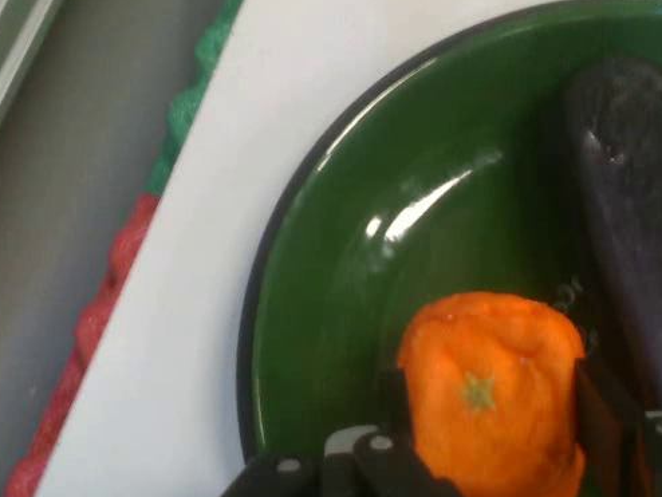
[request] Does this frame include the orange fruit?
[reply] yes
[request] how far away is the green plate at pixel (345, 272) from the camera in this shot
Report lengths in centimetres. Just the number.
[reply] 25.3
